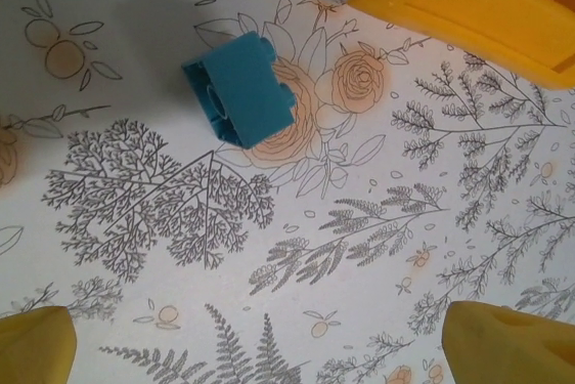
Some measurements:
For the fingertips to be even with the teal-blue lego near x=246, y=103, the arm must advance 5.0 centimetres.
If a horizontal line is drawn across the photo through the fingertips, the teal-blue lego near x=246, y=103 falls above it.
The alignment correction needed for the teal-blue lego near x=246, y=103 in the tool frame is 0.4 centimetres left and 3.8 centimetres up.
